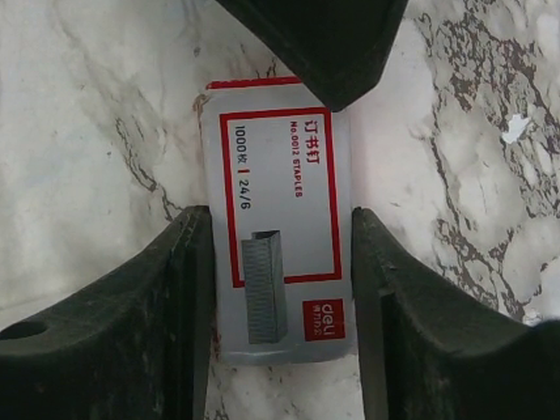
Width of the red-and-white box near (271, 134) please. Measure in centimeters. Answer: 3.3 cm.
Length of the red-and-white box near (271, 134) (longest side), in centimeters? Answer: 7.0 cm.
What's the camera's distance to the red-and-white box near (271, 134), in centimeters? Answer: 13.8 cm.
